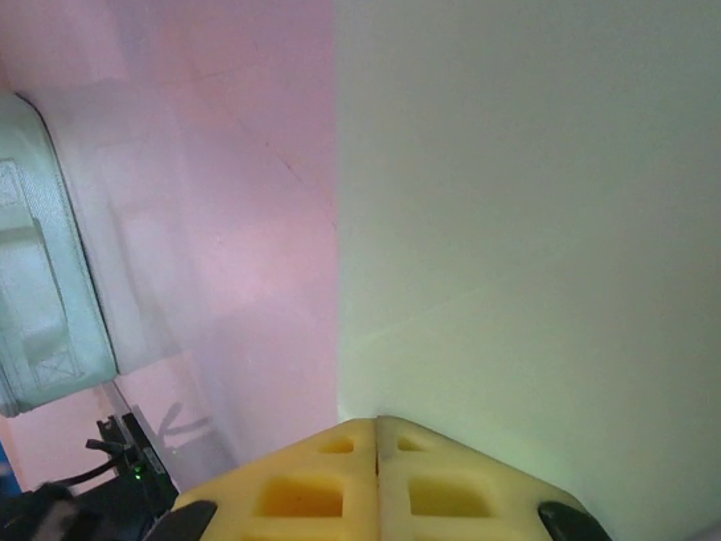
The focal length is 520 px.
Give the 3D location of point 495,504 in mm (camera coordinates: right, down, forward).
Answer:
(17, 30, 67)

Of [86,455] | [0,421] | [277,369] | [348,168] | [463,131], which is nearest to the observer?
[463,131]

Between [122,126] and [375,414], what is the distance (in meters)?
0.158

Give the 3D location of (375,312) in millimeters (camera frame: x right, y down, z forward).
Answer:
(2, 7, 88)

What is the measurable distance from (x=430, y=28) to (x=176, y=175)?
0.387ft

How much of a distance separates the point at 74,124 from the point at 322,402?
0.822 ft

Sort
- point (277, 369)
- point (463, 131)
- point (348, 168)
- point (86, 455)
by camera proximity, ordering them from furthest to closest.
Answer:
point (86, 455) → point (277, 369) → point (348, 168) → point (463, 131)

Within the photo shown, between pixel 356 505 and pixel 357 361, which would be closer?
pixel 356 505

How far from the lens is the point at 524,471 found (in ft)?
0.231

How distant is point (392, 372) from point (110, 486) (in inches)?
16.42

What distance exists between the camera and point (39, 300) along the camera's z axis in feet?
1.326

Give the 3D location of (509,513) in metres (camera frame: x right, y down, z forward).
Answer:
(0.018, 0.029, 0.062)

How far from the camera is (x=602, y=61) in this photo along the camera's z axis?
0.150 ft

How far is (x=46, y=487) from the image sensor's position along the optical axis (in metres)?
0.196

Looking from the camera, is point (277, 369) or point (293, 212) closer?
point (293, 212)

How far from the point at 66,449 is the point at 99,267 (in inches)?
16.94

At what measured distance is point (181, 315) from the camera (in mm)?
211

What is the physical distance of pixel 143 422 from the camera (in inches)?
17.92

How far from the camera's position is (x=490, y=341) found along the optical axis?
0.221 ft

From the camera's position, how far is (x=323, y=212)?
9.2cm

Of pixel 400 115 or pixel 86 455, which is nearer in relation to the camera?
pixel 400 115

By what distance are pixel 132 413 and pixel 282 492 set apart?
0.491 meters

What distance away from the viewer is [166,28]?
0.129 m
